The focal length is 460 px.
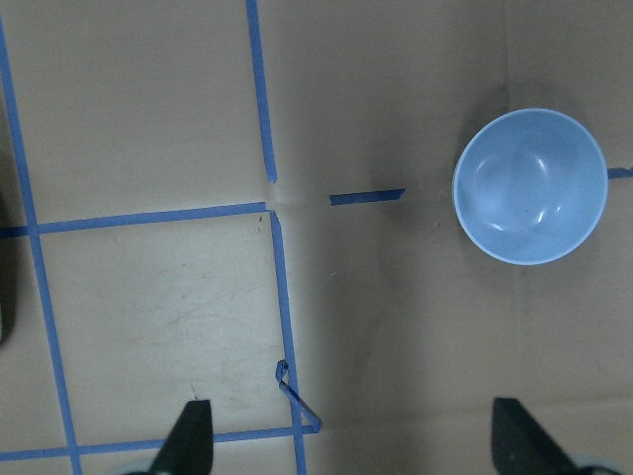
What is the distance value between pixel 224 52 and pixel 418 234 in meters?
0.26

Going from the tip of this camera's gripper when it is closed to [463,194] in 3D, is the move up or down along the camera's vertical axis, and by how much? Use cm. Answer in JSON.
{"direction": "up", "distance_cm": 9.8}

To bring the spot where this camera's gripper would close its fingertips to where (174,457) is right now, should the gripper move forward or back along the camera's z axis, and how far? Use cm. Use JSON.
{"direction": "back", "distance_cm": 4.9}

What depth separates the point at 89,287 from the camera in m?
0.46

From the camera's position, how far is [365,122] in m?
0.44

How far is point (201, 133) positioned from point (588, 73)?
0.38m

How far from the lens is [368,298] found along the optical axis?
0.47m

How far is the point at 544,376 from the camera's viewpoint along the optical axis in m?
0.48

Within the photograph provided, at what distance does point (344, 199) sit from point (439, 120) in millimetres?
119

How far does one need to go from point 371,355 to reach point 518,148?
251mm

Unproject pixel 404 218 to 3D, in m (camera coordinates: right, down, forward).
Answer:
(0.083, -0.019, 0.456)

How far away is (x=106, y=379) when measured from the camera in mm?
474

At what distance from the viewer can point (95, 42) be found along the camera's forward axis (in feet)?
1.41

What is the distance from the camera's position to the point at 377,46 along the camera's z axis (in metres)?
0.43

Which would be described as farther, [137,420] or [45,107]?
[137,420]

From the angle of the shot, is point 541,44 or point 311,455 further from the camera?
point 311,455

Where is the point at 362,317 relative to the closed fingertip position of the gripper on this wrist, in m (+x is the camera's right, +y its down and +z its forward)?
(0.031, 0.024, 0.308)

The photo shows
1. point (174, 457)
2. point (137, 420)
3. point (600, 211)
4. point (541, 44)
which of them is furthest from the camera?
point (137, 420)

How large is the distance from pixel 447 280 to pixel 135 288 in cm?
31.6

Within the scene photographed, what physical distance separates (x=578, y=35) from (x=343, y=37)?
0.733ft

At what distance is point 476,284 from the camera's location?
0.47 meters

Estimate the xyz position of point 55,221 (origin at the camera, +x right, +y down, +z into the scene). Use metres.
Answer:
(-0.262, -0.015, 0.451)

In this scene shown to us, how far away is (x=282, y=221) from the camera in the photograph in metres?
0.45

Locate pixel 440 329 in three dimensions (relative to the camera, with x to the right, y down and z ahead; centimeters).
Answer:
(12.3, 9.5, 47.2)

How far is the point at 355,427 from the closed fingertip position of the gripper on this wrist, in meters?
0.36

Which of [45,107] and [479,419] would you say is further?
[479,419]

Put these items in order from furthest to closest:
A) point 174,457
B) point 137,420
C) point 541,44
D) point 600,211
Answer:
1. point 137,420
2. point 541,44
3. point 600,211
4. point 174,457
